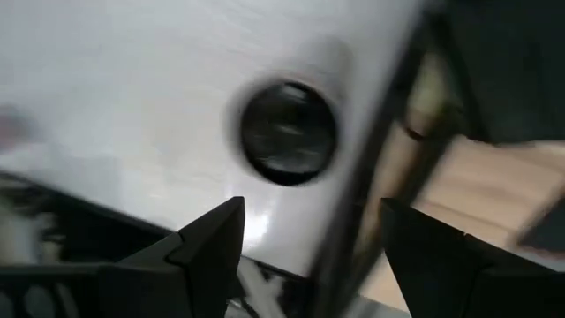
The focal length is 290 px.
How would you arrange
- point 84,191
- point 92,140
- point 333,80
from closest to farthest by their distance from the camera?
point 333,80 < point 92,140 < point 84,191

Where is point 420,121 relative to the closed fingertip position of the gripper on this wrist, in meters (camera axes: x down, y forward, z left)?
(-0.051, 0.135, -0.105)

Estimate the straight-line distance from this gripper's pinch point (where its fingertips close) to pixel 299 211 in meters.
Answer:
0.25

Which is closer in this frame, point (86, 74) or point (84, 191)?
point (86, 74)

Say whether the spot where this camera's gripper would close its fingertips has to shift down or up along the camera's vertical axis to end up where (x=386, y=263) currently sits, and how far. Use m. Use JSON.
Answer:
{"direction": "down", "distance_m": 0.101}

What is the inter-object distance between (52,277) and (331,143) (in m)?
0.28

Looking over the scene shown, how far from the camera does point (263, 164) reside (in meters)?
0.33

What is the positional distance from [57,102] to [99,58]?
0.12 m

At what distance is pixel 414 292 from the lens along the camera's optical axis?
82mm

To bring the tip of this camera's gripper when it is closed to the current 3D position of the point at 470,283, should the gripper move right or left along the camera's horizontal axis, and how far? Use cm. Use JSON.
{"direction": "right", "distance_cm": 2.9}

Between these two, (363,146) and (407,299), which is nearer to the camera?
(407,299)

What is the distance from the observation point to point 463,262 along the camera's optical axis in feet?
0.21

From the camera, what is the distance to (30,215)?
46.9 centimetres

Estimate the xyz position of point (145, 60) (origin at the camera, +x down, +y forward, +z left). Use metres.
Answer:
(-0.114, 0.326, 0.160)

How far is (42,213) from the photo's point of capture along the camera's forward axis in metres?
0.47

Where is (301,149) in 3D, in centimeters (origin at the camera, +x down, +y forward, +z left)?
(-1.1, 31.1, -1.8)

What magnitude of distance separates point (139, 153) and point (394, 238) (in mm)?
385

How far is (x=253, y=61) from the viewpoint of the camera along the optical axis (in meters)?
0.29

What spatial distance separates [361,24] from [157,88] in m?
0.24

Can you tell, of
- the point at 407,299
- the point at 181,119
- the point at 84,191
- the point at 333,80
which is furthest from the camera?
the point at 84,191

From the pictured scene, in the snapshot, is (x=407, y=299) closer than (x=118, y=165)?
Yes

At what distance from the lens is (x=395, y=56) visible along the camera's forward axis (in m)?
0.25

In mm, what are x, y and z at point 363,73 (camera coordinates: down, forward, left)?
(-79, 262, -72)

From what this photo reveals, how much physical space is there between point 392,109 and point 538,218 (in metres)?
0.18

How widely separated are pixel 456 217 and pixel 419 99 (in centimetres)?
13.7

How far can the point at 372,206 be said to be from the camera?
0.29 metres

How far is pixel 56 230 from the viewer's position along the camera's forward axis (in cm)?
47.3
